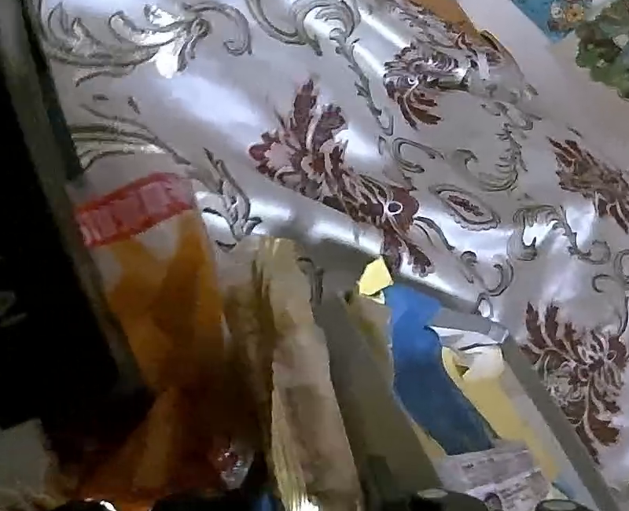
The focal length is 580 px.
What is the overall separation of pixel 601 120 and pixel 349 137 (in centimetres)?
84.8

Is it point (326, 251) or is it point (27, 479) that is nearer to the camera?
point (27, 479)

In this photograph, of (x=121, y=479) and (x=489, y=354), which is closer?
(x=121, y=479)

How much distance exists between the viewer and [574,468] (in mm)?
391

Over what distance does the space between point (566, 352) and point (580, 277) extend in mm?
98

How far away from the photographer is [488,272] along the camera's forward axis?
51.8 centimetres

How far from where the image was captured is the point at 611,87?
1.045 metres

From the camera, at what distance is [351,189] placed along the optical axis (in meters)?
0.419

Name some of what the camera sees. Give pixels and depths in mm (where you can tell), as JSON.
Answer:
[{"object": "tray", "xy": [366, 365], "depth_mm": 220}, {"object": "pale pack", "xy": [311, 412], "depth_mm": 121}, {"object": "orange bag", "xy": [170, 317]}]

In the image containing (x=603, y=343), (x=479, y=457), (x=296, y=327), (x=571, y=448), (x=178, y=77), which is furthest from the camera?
(x=603, y=343)

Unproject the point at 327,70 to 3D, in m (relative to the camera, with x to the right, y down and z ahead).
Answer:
(0.010, -0.141, 0.429)

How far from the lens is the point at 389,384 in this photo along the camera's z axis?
0.219 metres

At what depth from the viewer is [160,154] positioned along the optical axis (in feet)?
0.741

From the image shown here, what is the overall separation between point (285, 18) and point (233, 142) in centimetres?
13.7

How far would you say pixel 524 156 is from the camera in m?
0.636

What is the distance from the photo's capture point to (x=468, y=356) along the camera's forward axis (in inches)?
15.65

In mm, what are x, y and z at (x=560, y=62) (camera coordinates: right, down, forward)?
(504, -414, 1096)

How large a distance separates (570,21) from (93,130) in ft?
3.825
